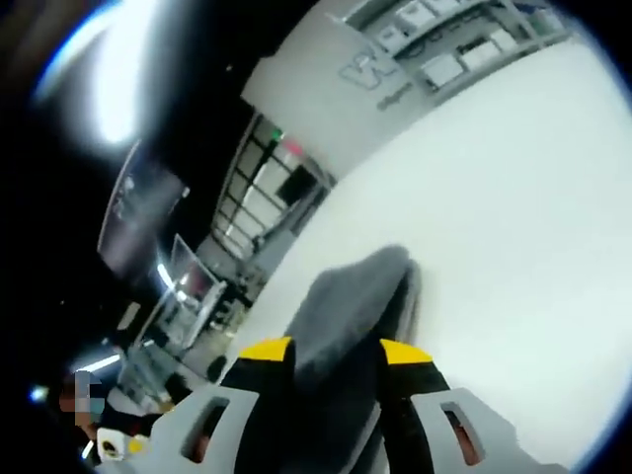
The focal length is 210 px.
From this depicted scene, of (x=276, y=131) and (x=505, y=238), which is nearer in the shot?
(x=505, y=238)

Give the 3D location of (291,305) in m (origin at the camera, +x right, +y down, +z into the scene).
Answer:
(-0.077, 0.124, 0.411)

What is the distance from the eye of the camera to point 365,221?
0.421m

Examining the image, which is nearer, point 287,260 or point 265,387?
point 265,387

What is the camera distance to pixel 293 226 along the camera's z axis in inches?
92.96

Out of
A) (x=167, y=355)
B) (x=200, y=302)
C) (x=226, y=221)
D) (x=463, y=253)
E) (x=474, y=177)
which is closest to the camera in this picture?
(x=463, y=253)

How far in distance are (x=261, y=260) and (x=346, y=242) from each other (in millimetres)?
2479

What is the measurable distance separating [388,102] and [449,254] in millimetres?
2642

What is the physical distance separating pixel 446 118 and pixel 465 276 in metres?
0.579

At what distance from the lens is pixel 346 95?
215.5cm

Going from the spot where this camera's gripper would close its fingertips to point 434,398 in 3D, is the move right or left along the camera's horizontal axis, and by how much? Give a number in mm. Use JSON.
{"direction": "right", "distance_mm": 26}

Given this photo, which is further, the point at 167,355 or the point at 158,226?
the point at 167,355

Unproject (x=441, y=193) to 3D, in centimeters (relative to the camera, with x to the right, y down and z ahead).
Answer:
(16.1, -7.5, 26.3)

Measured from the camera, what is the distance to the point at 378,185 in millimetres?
538

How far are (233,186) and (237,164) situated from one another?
2.056ft

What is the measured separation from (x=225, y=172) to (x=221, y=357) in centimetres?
459.1

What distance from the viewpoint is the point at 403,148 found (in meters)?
0.620

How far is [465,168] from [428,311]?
0.742 feet

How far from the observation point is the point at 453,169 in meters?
0.275

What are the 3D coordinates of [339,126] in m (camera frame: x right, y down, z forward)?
(0.129, -1.566, 2.462)

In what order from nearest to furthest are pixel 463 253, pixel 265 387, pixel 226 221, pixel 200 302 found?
pixel 265 387, pixel 463 253, pixel 200 302, pixel 226 221

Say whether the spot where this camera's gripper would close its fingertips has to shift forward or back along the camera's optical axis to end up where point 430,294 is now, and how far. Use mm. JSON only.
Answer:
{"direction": "forward", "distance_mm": 41}

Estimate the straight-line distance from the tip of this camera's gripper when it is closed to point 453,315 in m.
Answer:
0.084

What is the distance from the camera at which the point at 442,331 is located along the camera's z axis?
13.2 cm

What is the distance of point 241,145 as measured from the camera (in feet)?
11.600

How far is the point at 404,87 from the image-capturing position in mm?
1847

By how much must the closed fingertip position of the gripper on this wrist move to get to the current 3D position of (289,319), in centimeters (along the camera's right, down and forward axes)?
(-8.5, 8.3, 24.0)
